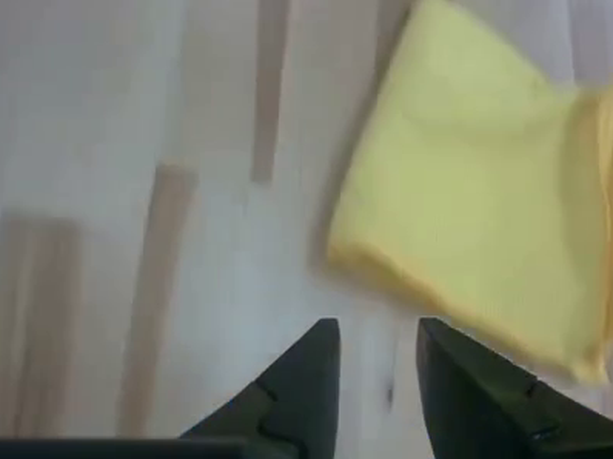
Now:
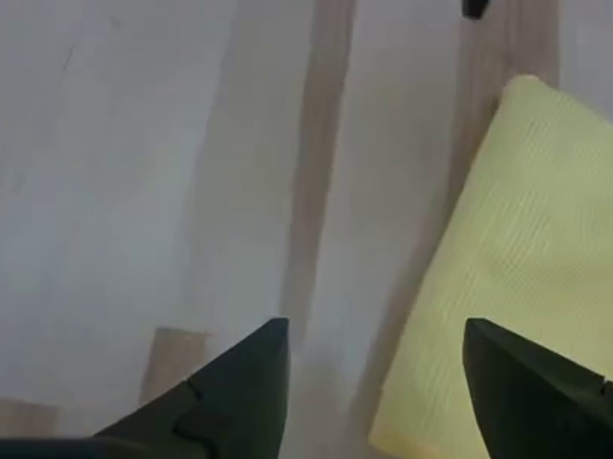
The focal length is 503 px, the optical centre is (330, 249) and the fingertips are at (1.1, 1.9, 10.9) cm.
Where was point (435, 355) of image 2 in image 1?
[373, 185]
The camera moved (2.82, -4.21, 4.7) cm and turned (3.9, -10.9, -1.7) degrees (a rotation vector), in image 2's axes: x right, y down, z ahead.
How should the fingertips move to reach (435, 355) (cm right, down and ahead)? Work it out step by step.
In image 1: (373, 185)
Lens distortion: small
Without the rotation = (373, 185) rotated by (-3.9, 10.9, 1.7) degrees = (473, 221)
Shift in y = 221 - 355 = -134 px
Pixels from centre = 221 - 249 = -28 px
Depth = (focal length * move down - pixels from centre * move ahead) / shift = (503 * (-4.21) - (-28) * 4.7) / (-134) = (-2117.63 - (-131.6)) / (-134) = -1986.03 / (-134) = 14.8 cm
Right of the camera = (x - centre x) * depth / focal length = (435 - 330) * 14.8 / 503 = 3.1 cm
Down from the camera = (y - centre y) * depth / focal length = (355 - 249) * 14.8 / 503 = 3.1 cm
Offset = (right, down, depth) - fingertips = (3.1, 3.1, 14.8) - (1.1, 1.9, 10.9) = (2.0, 1.2, 3.9) cm
Between the fingers? no
